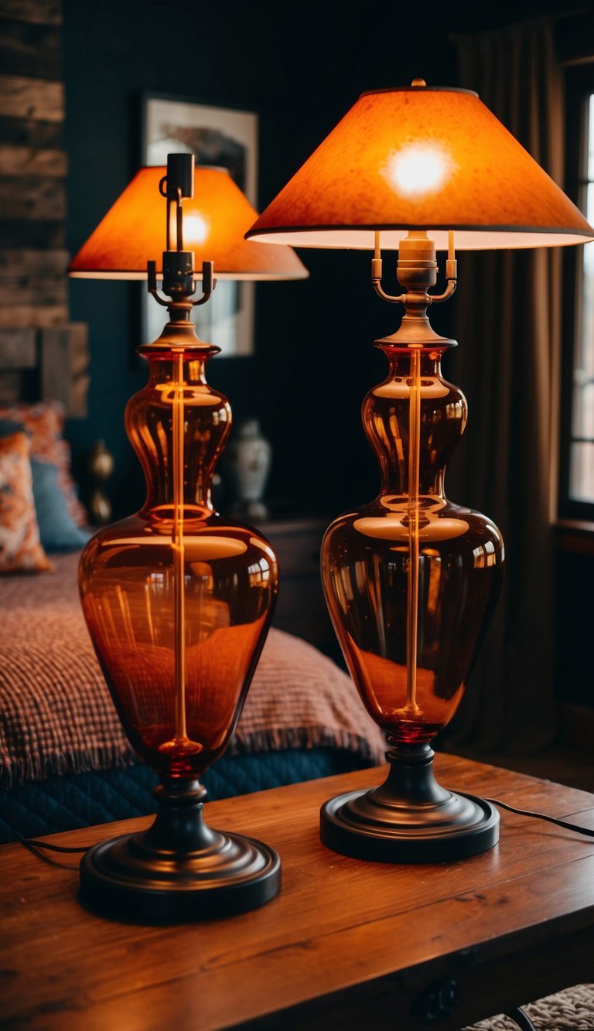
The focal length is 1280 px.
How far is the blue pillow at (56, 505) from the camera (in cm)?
402.0
